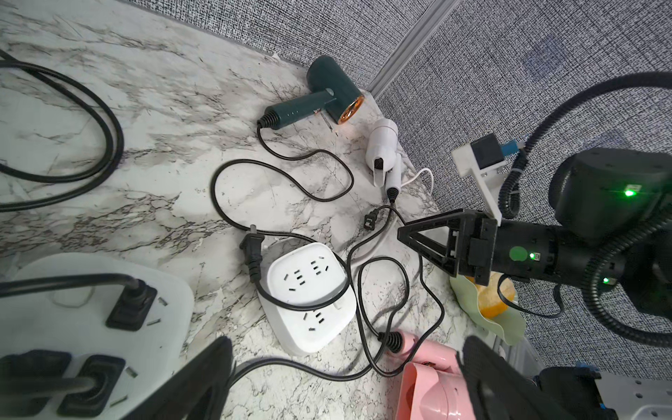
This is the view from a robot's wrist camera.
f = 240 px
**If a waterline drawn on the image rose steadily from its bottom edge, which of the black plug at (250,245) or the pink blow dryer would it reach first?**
the pink blow dryer

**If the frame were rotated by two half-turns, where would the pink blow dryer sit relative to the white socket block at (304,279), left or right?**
right

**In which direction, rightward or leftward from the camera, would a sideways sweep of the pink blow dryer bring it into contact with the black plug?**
leftward

